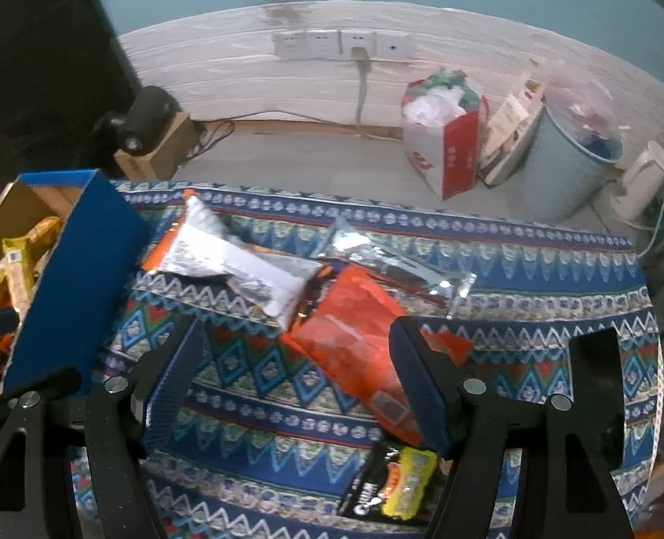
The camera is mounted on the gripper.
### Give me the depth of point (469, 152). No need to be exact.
About 0.65m

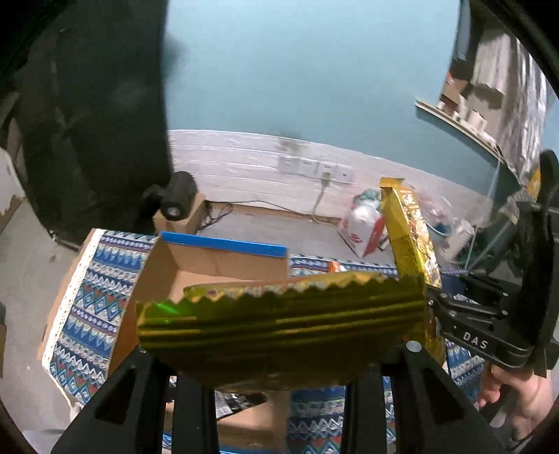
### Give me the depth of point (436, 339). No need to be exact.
About 0.13m

